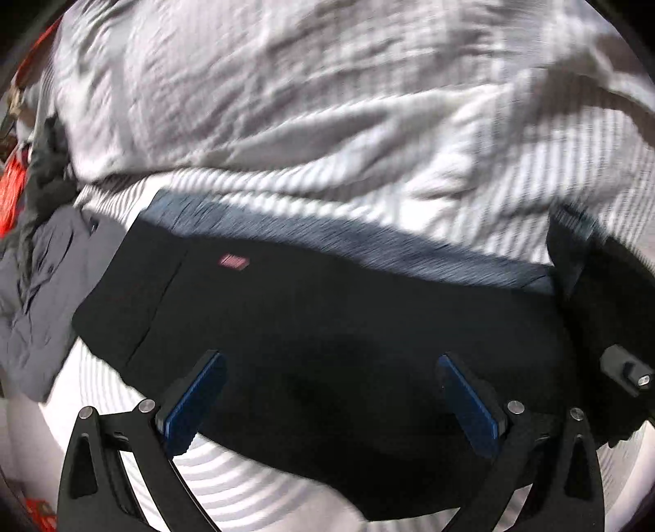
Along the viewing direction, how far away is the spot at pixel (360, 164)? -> Roughly 21.4 centimeters.
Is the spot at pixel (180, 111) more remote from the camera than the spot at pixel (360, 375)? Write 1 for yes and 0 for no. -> 1
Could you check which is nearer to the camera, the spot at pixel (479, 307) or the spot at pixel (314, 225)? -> The spot at pixel (479, 307) is nearer.
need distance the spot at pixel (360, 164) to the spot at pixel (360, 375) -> 17.8 centimeters or so.
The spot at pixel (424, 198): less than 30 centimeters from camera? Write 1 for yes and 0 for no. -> 1
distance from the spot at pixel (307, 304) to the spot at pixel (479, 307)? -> ~12.7 centimeters
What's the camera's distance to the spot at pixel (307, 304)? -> Maybe 17.6 centimeters.
